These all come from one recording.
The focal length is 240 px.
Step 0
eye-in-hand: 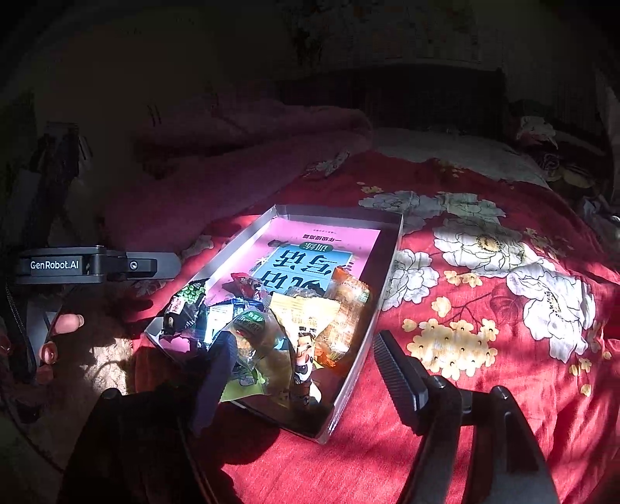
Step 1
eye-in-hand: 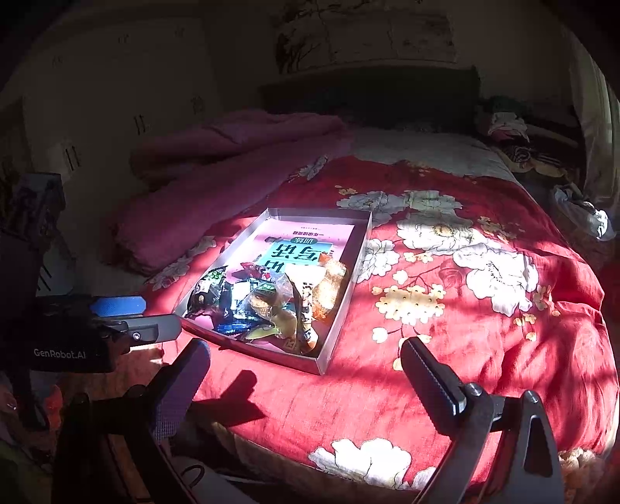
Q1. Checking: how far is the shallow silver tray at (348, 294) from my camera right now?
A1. 286 millimeters

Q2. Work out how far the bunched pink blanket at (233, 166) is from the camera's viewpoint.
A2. 680 millimeters

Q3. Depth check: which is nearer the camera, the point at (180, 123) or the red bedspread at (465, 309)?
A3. the red bedspread at (465, 309)

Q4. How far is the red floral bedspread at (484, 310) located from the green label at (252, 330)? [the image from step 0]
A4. 217 millimeters

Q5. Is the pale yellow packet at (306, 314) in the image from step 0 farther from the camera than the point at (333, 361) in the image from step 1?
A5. no

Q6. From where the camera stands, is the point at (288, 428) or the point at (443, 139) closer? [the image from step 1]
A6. the point at (288, 428)

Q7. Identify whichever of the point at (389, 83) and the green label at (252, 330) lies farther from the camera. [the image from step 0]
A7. the point at (389, 83)

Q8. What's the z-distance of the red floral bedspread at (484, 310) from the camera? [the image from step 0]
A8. 185 millimeters

